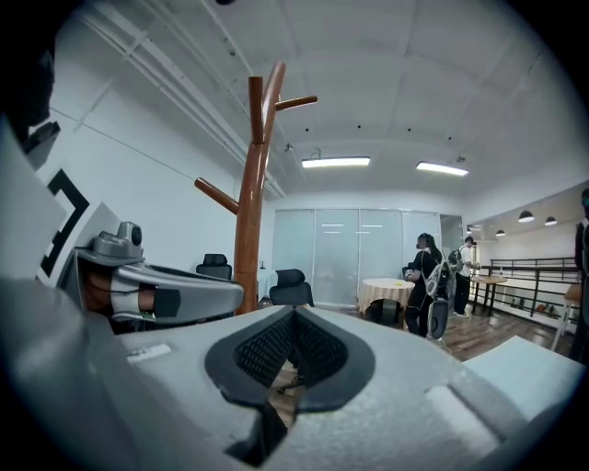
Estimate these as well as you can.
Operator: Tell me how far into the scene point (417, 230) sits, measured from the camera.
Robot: 285 cm
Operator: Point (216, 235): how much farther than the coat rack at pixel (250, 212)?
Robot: 197 cm
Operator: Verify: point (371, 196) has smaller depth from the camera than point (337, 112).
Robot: no
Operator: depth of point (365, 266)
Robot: 304 cm
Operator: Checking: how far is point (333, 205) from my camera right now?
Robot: 344 cm
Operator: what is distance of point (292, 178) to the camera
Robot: 378 cm
